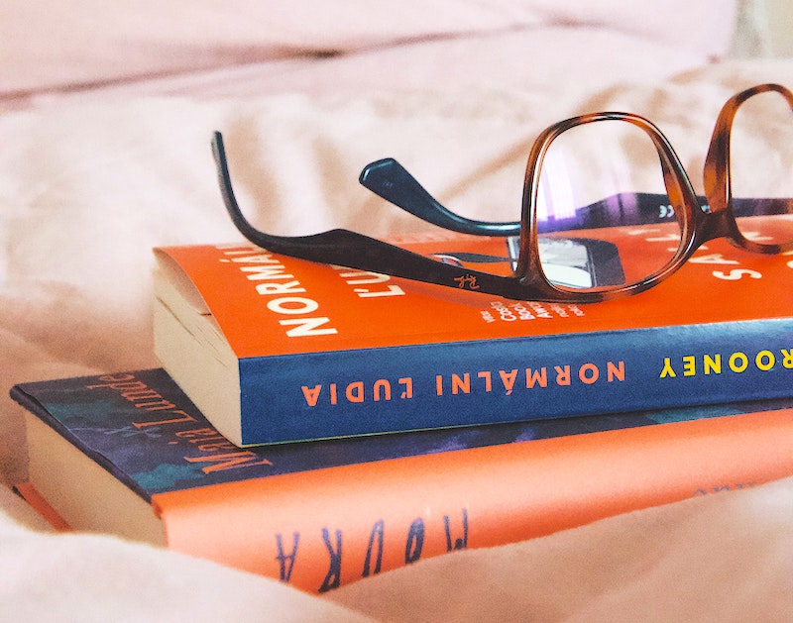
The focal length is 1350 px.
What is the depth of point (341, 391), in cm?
27.9
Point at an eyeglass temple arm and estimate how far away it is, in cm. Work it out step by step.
Position in the image: (355, 248)
Endpoints: (224, 203), (524, 295)
Apparent span = √((524 - 224)² + (295 - 203)²) = 314 px
Physical span ≈ 7.4 cm
Distance = focal length · physical span / apparent span = 1350 · 7.4 / 314 = 31.8 cm
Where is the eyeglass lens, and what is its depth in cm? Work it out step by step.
Position in the image: (603, 208)
Endpoints: (603, 121), (605, 289)
Apparent span = √((605 - 603)² + (289 - 121)²) = 168 px
Physical span ≈ 4.5 cm
Distance = focal length · physical span / apparent span = 1350 · 4.5 / 168 = 36.2 cm
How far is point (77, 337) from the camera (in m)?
0.370
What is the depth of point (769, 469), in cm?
28.3
